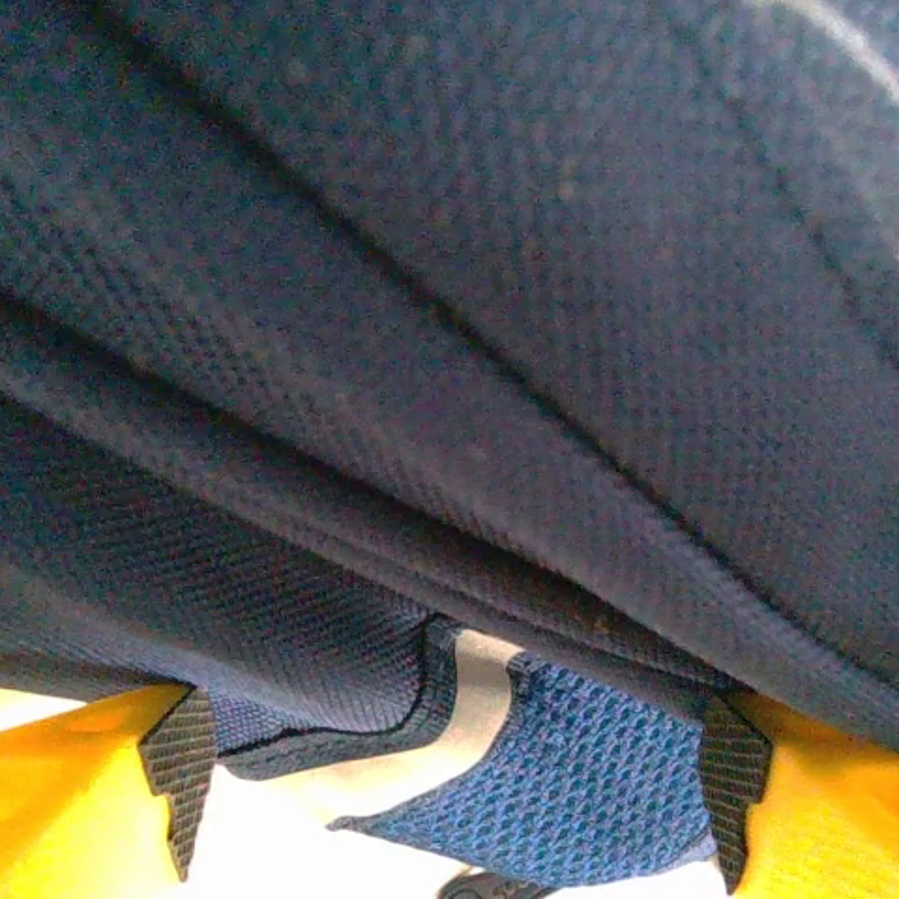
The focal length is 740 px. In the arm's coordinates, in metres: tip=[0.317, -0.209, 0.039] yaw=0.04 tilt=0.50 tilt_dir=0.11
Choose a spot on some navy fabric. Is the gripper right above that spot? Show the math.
Navy fabric: pixel (564, 819)
Where the gripper would land: (430, 689)
Error right in the image ≈ 0.025 m
Error up in the image ≈ -0.037 m
Image right, in the arm's axes = (cos(yaw), sin(yaw)) = (cos(0.04), sin(0.04)) = (0.999, 0.040)
Image up, in the arm's axes = (-sin(yaw), cos(yaw)) = (-0.040, 0.999)
Move = error right × image right + error up × image up = 0.025 × (0.999, 0.040) + (-0.037) × (-0.040, 0.999) = (0.026, -0.036) m
Goal = tip + move = (0.317, -0.209) + (0.026, -0.036) = (0.343, -0.245) m
Length of the move = √(0.026² + (-0.036)²) = 0.044 m
Lined up (within 0.02 m)? 0.044 ≥ 0.02, so no
